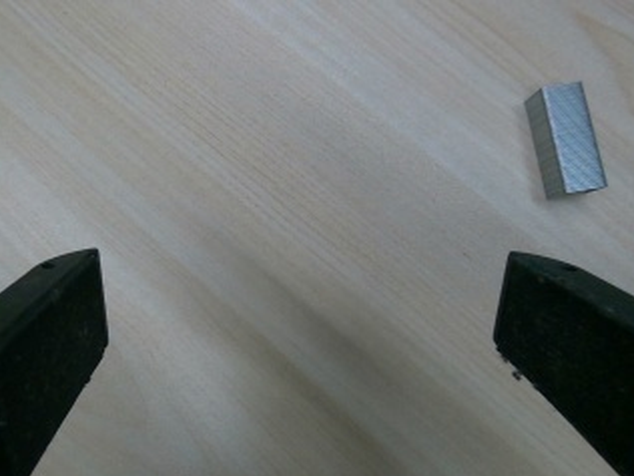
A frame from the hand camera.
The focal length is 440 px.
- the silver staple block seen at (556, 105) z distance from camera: 13.2 cm
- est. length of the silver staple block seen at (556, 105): 3.4 cm
